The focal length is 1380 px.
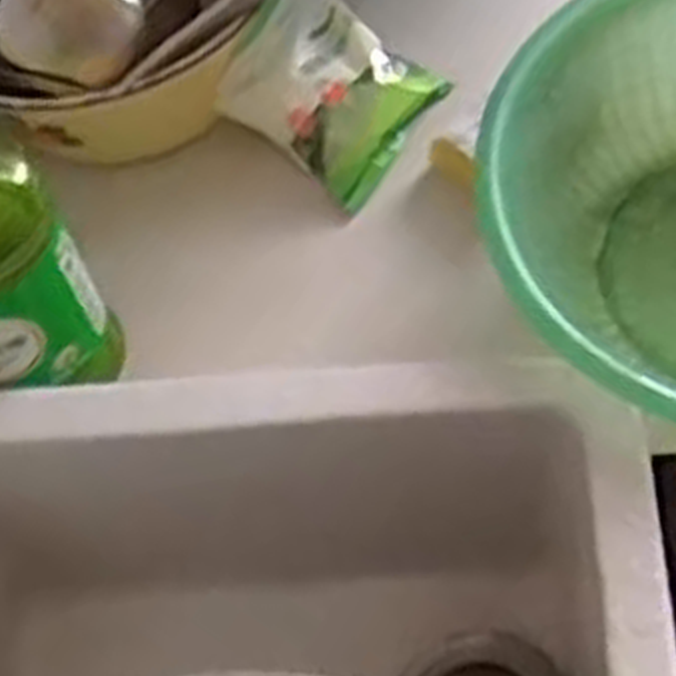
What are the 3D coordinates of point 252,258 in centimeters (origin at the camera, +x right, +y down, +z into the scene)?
(-5.2, -4.9, 84.5)

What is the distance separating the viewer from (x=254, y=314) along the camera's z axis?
2.736 ft

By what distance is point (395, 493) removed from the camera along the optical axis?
0.748m

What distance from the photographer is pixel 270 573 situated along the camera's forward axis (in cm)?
81.1

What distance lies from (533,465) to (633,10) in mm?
266

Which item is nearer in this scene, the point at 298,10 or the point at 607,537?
the point at 607,537

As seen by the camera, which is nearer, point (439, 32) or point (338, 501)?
point (338, 501)

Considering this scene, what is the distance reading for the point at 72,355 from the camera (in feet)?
2.459

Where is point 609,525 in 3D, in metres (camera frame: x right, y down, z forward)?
(0.130, 0.090, 0.656)

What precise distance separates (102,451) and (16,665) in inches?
9.00

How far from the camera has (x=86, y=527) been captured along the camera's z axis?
2.503 ft

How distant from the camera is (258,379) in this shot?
71.2 cm

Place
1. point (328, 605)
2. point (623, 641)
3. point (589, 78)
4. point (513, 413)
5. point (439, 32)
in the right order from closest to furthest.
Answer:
1. point (623, 641)
2. point (513, 413)
3. point (589, 78)
4. point (328, 605)
5. point (439, 32)

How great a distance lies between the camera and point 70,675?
886 millimetres

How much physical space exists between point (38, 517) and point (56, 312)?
114 mm

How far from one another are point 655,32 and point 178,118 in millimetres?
293

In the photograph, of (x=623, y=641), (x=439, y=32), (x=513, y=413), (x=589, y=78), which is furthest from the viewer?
(x=439, y=32)

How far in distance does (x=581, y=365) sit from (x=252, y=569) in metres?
0.249

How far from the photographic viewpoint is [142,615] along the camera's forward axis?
2.943 feet

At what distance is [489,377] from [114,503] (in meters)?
0.214

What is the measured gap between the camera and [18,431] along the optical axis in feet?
2.316

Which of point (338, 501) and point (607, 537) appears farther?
point (338, 501)

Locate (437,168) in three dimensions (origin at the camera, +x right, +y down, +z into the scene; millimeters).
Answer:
(60, -102, 826)
